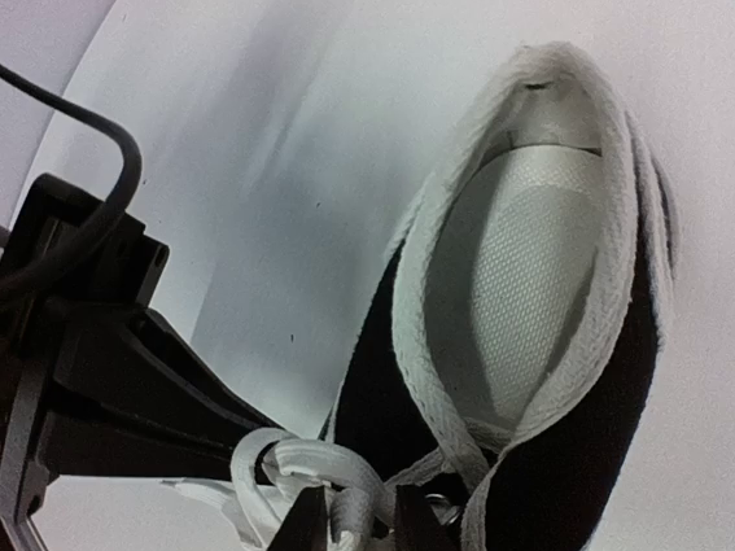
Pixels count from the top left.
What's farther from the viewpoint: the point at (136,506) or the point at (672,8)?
The point at (136,506)

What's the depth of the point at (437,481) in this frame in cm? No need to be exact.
Roughly 9 cm

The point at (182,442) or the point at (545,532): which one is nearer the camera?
The point at (545,532)

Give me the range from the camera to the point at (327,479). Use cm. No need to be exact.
Roughly 10 cm

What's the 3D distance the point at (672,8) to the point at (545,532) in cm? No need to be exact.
Roughly 20 cm

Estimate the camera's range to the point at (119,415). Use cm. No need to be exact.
Roughly 10 cm

